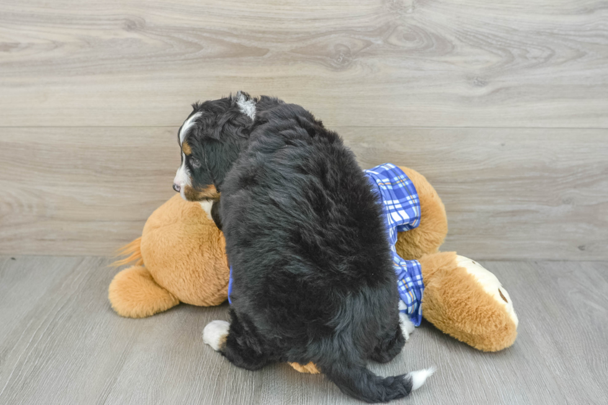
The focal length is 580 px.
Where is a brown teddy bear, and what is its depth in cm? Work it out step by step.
Position in the image: (205, 273)
Endpoints: (115, 263), (506, 291)
Size in the image = sqrt((506 - 115)^2 + (291 - 263)^2) = 392 px
Real size: about 48.2 cm
Distance from the camera = focal length * real size / size in the image = 580 * 48.2 / 392 = 71.3 cm
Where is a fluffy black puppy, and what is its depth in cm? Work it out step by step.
Position in the image: (296, 243)
Endpoints: (226, 99), (370, 399)
Size in the image = sqrt((370 - 226)^2 + (399 - 99)^2) = 333 px
Real size: about 32.1 cm
Distance from the camera = focal length * real size / size in the image = 580 * 32.1 / 333 = 55.9 cm
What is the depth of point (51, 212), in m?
0.849
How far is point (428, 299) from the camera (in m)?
0.683
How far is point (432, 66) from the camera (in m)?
0.751
